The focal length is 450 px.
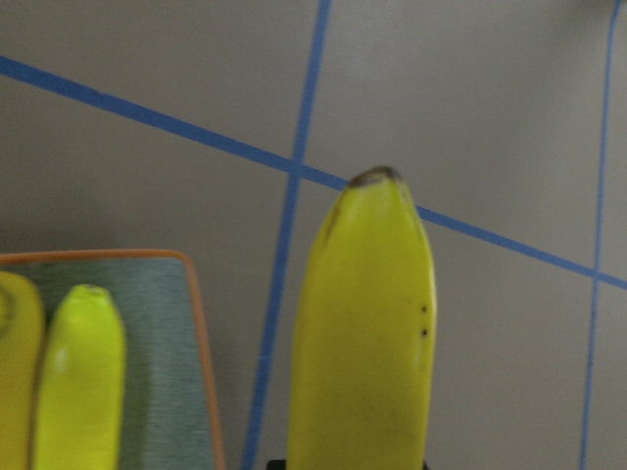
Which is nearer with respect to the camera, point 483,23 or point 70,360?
point 70,360

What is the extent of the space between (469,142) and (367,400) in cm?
36.3

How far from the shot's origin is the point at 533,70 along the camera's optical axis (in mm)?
467

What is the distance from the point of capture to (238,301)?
1.005 feet

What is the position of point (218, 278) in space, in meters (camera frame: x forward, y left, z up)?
(0.300, 0.062, -0.028)

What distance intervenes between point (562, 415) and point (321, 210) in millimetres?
349

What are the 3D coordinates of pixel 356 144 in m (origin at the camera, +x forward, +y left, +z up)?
(0.357, -0.033, 0.073)

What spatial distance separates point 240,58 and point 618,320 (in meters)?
0.508

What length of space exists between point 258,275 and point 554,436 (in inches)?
14.36

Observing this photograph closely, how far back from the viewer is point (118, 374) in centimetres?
20.6

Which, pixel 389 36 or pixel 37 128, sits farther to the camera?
pixel 389 36

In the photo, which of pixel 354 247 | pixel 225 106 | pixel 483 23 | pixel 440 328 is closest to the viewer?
pixel 354 247

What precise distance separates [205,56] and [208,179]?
0.269ft

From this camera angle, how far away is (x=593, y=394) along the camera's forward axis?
49.7 cm

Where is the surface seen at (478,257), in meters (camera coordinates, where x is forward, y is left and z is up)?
(0.418, -0.152, -0.018)

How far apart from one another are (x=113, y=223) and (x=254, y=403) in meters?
0.150

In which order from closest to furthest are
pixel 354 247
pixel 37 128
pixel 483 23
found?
1. pixel 354 247
2. pixel 37 128
3. pixel 483 23

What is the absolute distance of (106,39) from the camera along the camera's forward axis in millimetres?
272

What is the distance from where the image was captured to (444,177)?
0.401m

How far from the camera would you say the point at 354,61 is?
1.178 feet

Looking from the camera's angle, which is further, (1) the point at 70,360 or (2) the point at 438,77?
(2) the point at 438,77

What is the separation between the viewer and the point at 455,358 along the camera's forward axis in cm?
39.9

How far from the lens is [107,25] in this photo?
0.272m
